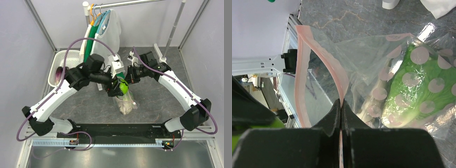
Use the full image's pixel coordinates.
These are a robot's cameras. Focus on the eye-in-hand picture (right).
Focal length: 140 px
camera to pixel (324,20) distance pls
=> 51 centimetres
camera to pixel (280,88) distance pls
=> 96 centimetres
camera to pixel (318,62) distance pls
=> 56 centimetres
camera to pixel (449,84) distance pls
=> 28 centimetres
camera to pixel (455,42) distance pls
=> 25 centimetres
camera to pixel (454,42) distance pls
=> 26 centimetres
